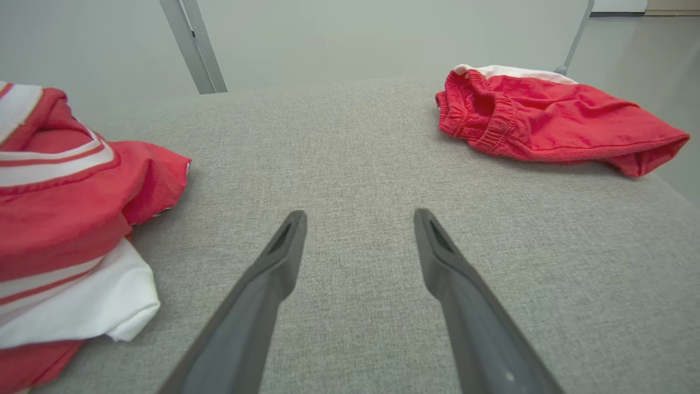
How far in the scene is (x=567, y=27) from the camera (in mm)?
701

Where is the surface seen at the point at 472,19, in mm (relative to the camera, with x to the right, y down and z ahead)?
(308, -444, 662)

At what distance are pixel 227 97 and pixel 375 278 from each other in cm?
34.1

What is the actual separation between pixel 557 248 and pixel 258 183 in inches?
8.61

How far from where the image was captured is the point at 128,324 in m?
0.14

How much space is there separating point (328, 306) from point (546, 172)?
0.21 m

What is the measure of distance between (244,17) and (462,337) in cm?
74.9

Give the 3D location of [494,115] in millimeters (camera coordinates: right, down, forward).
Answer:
(117, -65, 215)

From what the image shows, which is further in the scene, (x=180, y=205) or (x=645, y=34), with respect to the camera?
(x=645, y=34)

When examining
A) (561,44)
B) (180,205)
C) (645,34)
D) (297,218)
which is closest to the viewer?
(297,218)

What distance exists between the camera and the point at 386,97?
0.34 m

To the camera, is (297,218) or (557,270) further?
(557,270)

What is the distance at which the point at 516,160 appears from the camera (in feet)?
0.77

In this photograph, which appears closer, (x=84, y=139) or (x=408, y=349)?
(x=408, y=349)

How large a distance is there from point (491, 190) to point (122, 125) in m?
0.41

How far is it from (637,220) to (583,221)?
0.04m

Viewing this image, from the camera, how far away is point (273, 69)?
2.260 ft

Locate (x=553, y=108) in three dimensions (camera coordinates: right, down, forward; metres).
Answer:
(0.188, -0.081, 0.243)

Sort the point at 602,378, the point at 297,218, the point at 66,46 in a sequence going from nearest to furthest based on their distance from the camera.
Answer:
1. the point at 297,218
2. the point at 602,378
3. the point at 66,46

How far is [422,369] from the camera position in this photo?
0.429 ft

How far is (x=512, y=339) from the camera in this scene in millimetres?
59

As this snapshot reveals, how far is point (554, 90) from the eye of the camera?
28.4 centimetres

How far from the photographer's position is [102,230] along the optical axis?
14.1 cm
